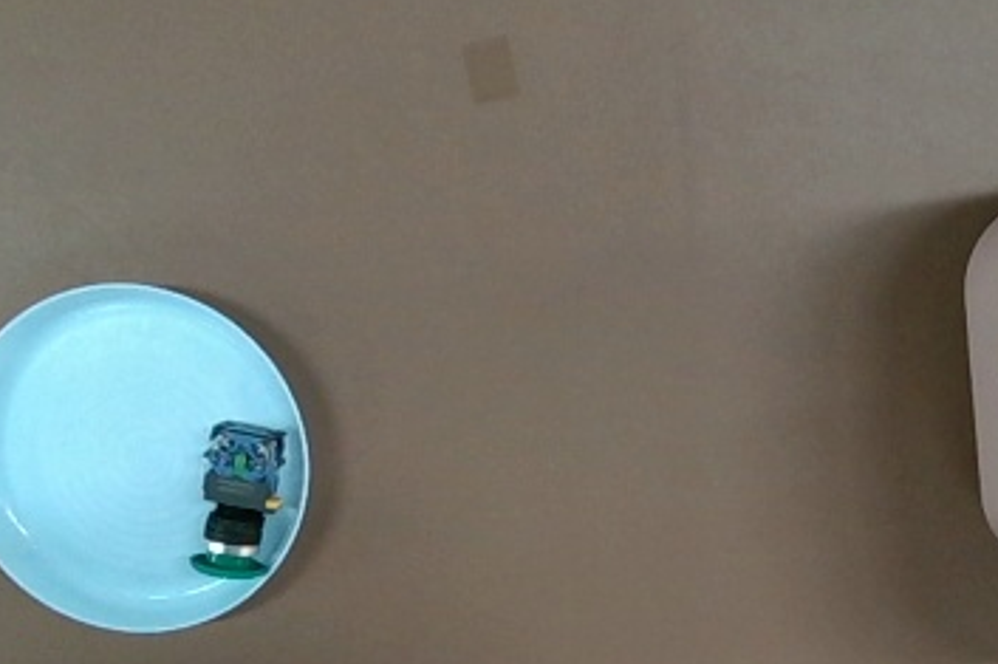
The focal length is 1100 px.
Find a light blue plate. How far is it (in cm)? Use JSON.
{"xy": [91, 405], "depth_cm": 58.3}
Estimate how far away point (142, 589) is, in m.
0.60
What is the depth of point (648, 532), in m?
0.60
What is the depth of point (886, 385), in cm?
58.5
